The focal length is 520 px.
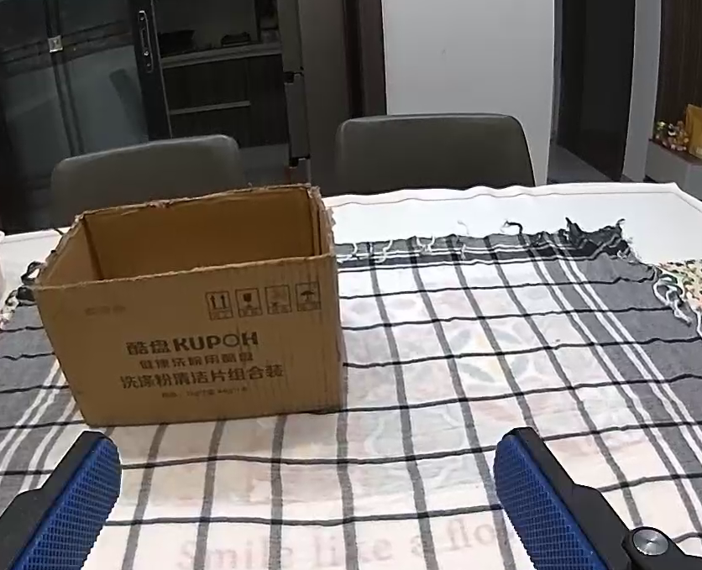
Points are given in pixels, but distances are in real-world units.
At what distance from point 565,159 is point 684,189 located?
1.220 metres

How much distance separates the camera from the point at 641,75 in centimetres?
251.0

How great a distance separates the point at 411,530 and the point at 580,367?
0.804 feet

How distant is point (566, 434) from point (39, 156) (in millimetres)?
1916

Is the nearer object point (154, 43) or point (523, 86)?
point (154, 43)

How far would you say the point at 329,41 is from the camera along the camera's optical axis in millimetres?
1680

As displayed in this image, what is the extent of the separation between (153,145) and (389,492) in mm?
727

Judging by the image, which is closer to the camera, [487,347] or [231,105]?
[487,347]

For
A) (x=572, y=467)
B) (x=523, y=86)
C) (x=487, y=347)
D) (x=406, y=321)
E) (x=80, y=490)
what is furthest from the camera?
(x=523, y=86)

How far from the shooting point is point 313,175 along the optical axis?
193.4 cm

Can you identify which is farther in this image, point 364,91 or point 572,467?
point 364,91

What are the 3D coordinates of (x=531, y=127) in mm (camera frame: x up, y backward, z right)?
(549, -1681, 640)

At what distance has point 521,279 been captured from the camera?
614 millimetres

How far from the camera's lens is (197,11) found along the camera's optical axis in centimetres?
331.5

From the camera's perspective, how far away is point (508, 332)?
52.2cm

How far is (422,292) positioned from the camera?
594 mm

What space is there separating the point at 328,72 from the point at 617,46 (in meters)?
2.125

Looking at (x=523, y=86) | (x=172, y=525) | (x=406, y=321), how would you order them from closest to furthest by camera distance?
(x=172, y=525)
(x=406, y=321)
(x=523, y=86)

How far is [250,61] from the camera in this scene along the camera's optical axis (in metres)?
3.282

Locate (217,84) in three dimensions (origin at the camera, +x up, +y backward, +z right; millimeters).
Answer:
(1401, -3324, -902)

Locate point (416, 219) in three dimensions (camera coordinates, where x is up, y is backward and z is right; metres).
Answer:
(0.098, -0.775, 0.100)

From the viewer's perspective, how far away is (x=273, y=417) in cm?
43.0

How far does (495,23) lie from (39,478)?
66.18 inches
